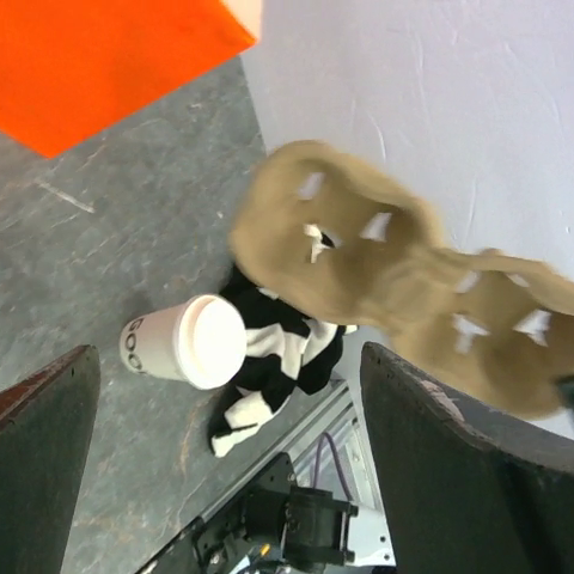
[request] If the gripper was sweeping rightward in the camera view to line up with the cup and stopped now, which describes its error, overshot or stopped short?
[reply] overshot
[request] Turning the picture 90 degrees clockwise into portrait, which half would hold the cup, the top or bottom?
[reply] top
